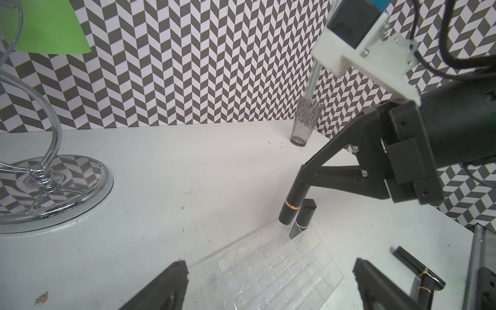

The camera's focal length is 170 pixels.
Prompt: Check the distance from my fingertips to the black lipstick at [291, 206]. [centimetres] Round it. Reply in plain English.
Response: Something like 14 centimetres.

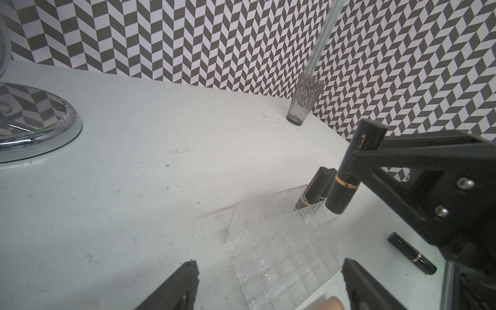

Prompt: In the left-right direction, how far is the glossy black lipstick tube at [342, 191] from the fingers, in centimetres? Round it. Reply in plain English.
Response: About 7 centimetres to the right, I think.

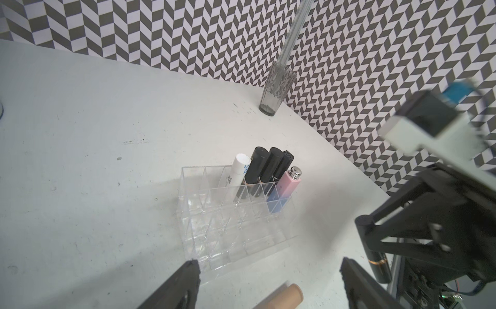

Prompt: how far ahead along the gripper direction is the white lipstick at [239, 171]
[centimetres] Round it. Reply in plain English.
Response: 13 centimetres forward.

